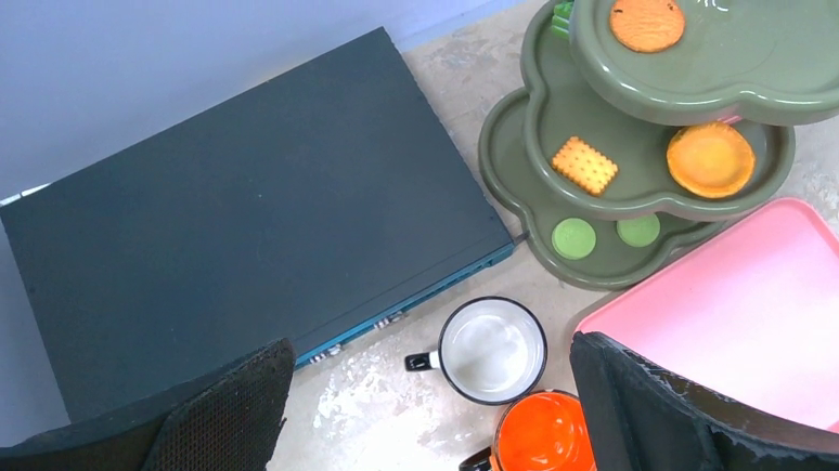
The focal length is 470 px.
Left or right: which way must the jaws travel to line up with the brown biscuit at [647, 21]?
right

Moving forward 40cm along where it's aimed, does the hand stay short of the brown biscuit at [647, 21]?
no

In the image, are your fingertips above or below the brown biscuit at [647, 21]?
below

